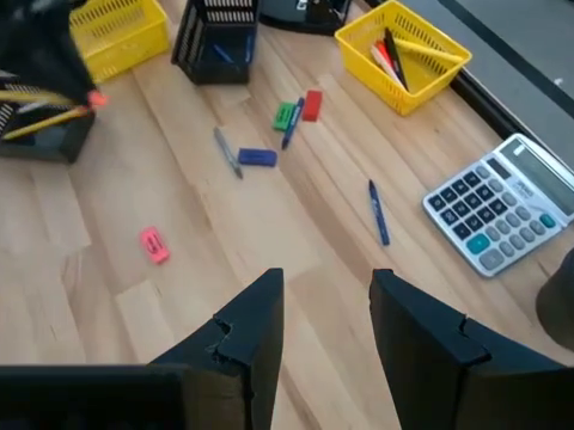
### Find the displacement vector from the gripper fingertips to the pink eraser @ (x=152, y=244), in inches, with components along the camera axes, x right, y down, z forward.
[-7.1, 0.5, 14.1]

